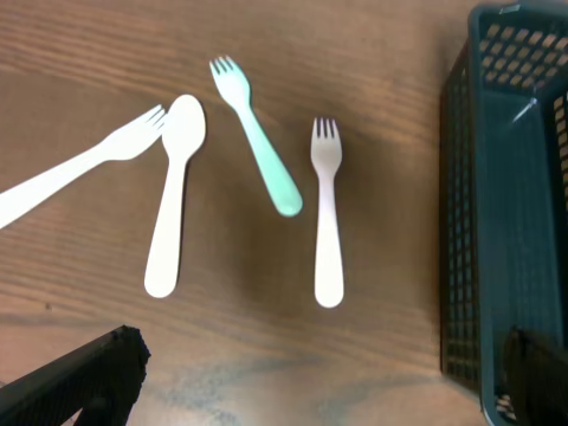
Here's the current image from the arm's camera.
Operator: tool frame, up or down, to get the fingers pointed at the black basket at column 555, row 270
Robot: Shift down.
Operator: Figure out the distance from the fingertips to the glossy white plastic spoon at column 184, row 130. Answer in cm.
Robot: Around 26.6 centimeters, I'd say.
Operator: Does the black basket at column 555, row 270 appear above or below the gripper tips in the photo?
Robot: The black basket at column 555, row 270 appears above the gripper tips in the photo.
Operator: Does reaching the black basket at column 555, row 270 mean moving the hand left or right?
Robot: I'm going with right.
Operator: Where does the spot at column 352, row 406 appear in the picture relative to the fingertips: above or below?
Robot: The spot at column 352, row 406 appears below the fingertips in the picture.
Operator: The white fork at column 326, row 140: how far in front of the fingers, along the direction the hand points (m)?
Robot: It's 0.253 meters.
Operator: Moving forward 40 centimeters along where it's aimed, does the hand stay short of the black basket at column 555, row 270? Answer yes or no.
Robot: no
